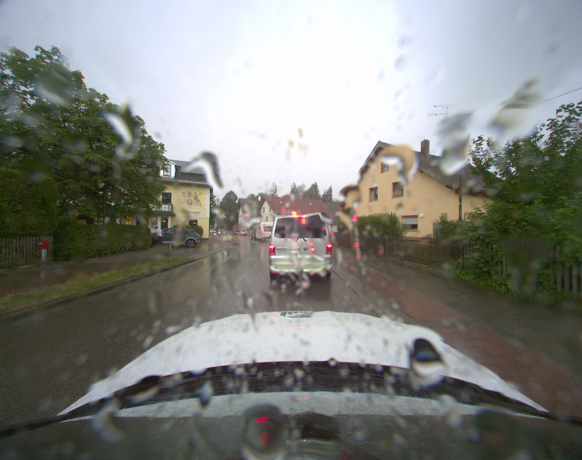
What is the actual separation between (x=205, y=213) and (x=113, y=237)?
1486 cm

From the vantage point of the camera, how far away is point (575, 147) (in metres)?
4.95

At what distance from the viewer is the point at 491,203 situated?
17.1 ft

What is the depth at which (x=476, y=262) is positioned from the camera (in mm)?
5623

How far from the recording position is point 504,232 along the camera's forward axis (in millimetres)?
5256

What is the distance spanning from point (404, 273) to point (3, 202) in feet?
42.3

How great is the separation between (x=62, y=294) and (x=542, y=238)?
10.5 metres

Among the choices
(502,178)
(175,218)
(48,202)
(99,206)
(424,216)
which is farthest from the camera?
(175,218)

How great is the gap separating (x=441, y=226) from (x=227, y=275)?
9752 mm

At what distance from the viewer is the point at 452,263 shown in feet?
21.1

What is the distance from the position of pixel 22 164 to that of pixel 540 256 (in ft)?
59.2

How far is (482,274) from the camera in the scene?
5442 millimetres

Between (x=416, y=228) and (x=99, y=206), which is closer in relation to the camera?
(x=99, y=206)

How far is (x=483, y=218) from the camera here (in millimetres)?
5121

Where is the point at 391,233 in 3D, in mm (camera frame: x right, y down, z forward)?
(4628, 243, 10470)

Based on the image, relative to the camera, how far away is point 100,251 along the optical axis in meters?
11.0

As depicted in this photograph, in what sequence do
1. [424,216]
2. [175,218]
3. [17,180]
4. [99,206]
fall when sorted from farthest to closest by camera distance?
[175,218], [424,216], [99,206], [17,180]

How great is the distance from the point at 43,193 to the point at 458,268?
14036 millimetres

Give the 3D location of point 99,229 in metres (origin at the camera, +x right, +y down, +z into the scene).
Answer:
(-9.57, 0.03, 10.65)

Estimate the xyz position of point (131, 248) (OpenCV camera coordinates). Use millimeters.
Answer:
(-10432, 1234, 13863)

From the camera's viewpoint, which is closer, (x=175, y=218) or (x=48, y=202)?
(x=48, y=202)

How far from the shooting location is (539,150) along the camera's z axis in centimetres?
517

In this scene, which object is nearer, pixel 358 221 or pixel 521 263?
pixel 521 263
